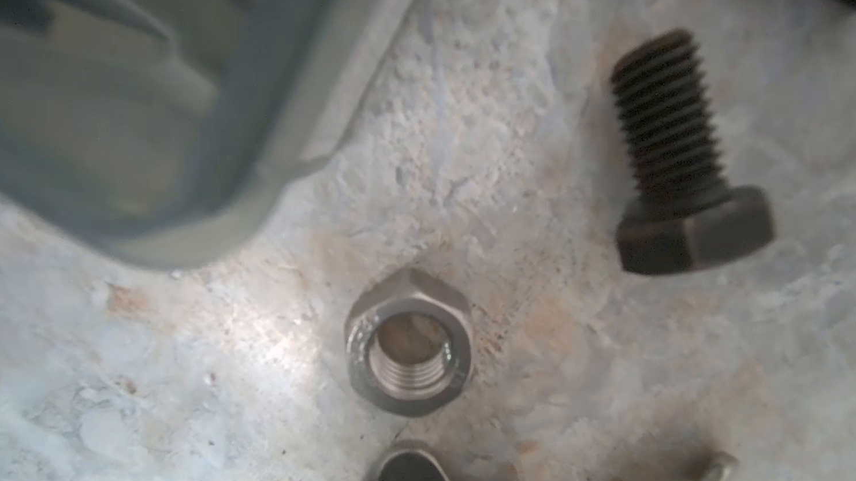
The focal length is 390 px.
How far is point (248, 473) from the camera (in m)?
0.094
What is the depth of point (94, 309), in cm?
8.0
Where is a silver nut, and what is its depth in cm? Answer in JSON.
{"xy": [409, 335], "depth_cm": 8.4}
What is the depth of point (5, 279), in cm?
7.7
